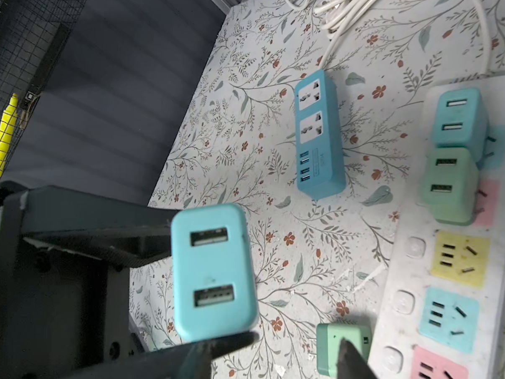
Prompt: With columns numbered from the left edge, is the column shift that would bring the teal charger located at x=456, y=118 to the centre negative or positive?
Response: negative

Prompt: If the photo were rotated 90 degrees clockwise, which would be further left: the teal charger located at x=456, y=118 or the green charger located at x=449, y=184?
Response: the green charger

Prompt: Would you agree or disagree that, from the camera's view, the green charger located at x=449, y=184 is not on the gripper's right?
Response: disagree

